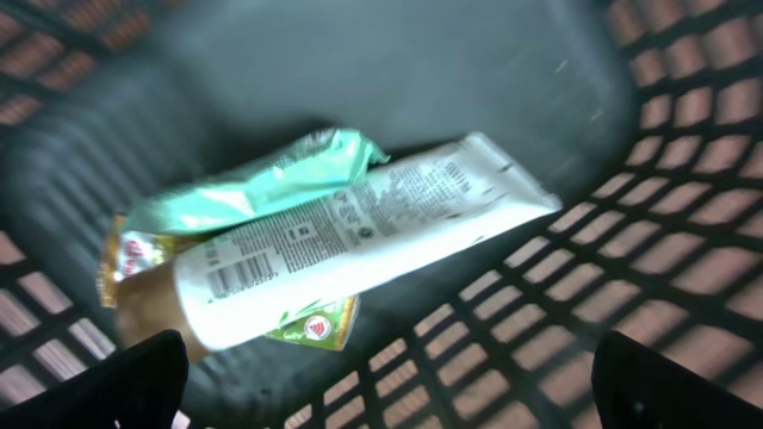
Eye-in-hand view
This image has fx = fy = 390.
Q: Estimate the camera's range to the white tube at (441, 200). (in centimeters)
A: Roughly 20.1cm.
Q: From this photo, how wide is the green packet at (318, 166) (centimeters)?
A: About 2.6cm, judging by the image.
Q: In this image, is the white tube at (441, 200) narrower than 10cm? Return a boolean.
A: True
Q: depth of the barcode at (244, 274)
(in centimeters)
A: Roughly 16.7cm.
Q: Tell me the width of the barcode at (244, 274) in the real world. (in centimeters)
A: Something like 1.3cm.
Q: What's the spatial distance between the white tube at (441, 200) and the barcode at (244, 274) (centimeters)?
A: ~10.2cm
